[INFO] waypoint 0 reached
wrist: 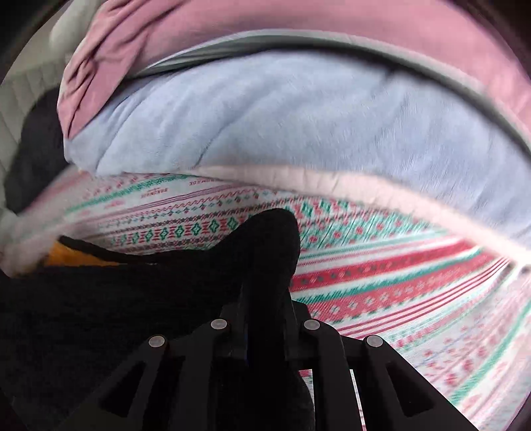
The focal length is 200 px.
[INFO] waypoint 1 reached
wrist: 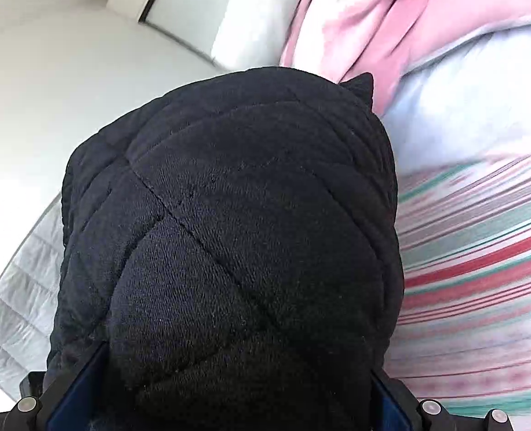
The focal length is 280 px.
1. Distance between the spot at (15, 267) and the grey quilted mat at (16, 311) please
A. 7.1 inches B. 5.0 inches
A
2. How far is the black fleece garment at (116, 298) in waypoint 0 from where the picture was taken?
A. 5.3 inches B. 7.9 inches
A
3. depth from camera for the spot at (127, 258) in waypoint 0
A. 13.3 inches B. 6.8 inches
B
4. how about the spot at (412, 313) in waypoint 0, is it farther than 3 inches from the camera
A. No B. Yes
B
